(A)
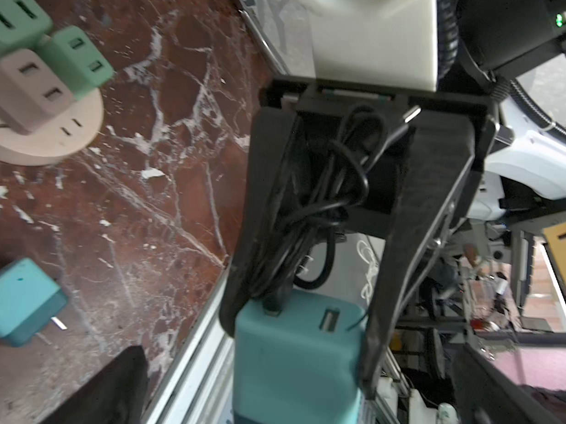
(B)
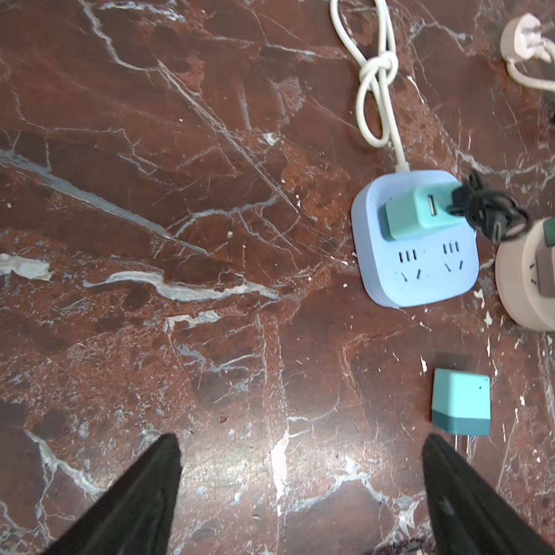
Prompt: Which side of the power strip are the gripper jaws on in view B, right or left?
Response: left

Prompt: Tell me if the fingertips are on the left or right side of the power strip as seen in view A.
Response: right

